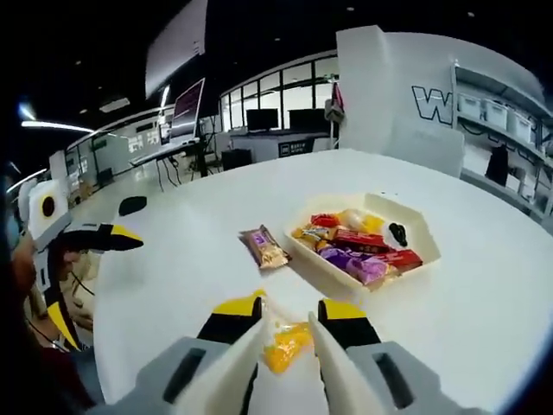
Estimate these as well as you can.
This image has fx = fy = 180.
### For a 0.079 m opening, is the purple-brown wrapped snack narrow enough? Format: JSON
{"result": true}

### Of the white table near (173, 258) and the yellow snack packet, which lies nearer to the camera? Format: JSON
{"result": "yellow snack packet"}

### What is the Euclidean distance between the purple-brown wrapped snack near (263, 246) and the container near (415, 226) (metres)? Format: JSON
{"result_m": 0.23}

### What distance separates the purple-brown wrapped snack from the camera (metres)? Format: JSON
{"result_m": 0.22}

